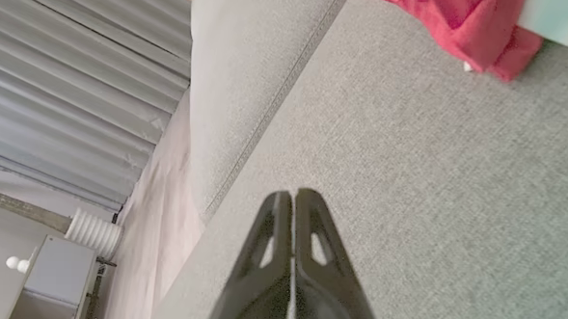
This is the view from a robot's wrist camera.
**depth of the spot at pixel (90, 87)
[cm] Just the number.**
370.2

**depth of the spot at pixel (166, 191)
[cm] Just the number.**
277.1

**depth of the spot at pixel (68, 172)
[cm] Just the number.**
395.4

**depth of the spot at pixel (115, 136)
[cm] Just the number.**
389.6

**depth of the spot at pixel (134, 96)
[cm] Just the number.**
378.8

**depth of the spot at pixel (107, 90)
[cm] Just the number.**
373.4

